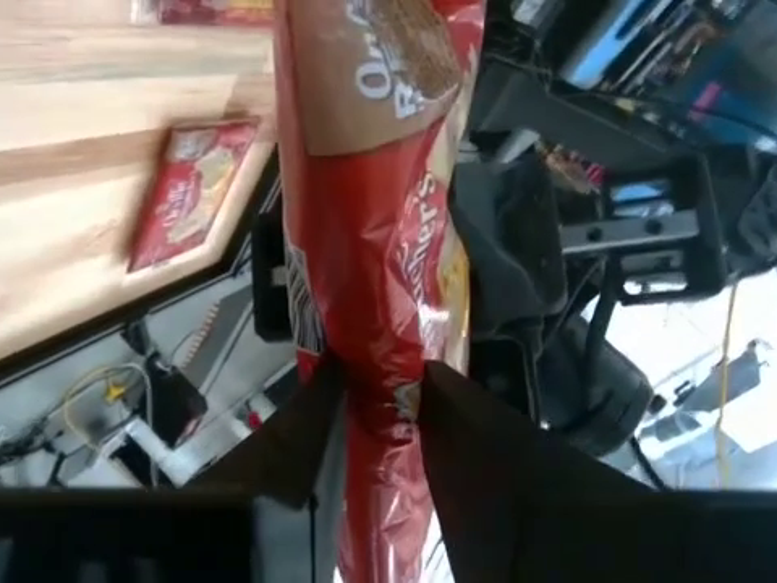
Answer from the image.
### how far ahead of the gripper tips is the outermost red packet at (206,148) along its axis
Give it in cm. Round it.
37 cm

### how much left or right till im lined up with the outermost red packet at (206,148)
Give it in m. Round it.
0.12 m left

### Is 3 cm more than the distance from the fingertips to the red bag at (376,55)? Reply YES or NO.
NO

